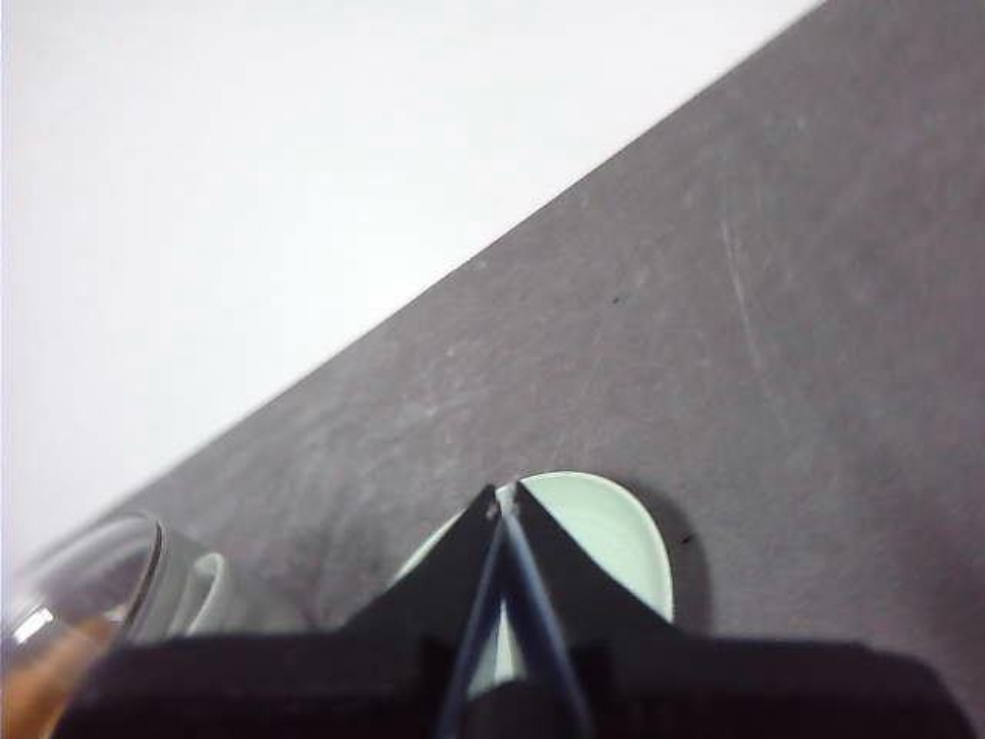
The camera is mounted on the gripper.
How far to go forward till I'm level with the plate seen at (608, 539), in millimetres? ~186 mm
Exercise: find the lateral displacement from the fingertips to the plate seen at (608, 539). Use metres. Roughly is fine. 0.05 m right
